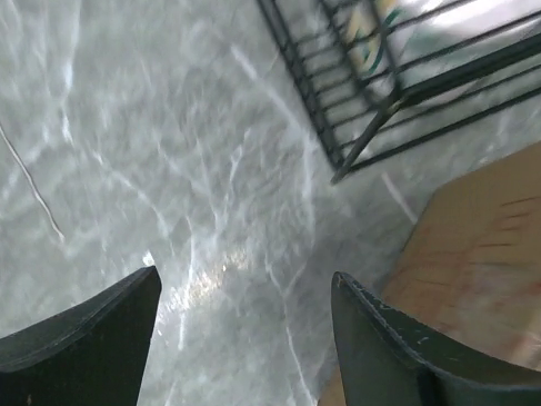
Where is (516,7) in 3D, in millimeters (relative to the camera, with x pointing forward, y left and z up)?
(223, -122, 97)

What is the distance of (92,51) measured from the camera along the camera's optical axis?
33.6 centimetres

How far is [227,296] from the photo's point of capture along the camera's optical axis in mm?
312

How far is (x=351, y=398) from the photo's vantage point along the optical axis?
0.371 ft

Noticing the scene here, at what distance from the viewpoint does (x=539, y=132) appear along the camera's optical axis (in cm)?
32.9

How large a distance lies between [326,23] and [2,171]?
269 mm

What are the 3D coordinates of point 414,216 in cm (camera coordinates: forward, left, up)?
(32.1, -10.6, -1.0)

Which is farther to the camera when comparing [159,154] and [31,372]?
[159,154]

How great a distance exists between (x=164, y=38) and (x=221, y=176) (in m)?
0.116

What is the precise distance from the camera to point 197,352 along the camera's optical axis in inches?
12.09

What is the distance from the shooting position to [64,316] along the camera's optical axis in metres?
0.096

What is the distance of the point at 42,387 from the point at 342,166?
251mm

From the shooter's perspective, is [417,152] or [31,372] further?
[417,152]

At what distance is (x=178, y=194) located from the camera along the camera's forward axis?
1.056ft

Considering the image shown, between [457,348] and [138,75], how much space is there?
313 millimetres

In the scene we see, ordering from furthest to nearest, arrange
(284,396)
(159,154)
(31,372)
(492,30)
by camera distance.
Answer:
(159,154), (284,396), (492,30), (31,372)

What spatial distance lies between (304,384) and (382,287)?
0.089 meters

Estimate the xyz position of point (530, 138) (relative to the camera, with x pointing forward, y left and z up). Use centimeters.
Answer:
(32.9, -19.4, 4.8)

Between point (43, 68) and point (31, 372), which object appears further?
point (43, 68)

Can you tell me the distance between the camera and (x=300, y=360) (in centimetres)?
30.7

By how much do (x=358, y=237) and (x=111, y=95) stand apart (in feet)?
0.702

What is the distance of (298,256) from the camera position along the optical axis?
316mm

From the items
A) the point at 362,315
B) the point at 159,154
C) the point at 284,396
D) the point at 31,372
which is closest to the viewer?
the point at 31,372
